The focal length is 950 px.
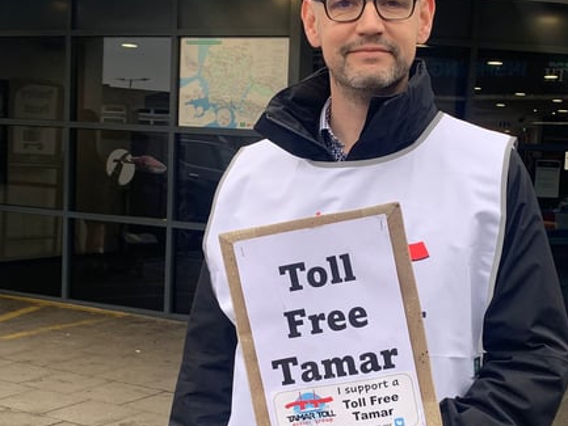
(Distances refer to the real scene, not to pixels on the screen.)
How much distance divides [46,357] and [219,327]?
618 cm

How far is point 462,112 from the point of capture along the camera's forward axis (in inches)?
348

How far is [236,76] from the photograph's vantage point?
8.87 metres

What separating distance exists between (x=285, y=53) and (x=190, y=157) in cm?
138

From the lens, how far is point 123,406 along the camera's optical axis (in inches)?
250

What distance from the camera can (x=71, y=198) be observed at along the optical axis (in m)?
9.99

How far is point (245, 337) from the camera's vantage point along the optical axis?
168cm

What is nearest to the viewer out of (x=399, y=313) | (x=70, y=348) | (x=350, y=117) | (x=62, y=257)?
(x=399, y=313)

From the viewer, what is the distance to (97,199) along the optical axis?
9.85 m

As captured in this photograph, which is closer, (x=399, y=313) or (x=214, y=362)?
(x=399, y=313)

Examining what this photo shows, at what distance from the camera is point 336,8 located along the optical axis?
1822mm

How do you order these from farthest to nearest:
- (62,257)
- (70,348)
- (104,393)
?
(62,257) → (70,348) → (104,393)

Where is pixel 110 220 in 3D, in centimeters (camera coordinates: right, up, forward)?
(-173, -8, 972)

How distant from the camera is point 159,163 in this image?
30.8ft

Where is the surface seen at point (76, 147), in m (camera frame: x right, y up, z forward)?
(-2.10, 0.66, 9.97)

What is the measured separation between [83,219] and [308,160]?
8.31 metres

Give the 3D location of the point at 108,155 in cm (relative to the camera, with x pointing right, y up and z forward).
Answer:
(-175, 57, 976)

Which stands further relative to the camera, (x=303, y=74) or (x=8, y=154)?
(x=8, y=154)

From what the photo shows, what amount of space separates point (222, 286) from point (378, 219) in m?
0.42

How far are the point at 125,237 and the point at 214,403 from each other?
310 inches

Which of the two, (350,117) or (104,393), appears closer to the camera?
(350,117)

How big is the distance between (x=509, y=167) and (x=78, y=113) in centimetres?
861

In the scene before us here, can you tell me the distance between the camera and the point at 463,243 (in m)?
1.71
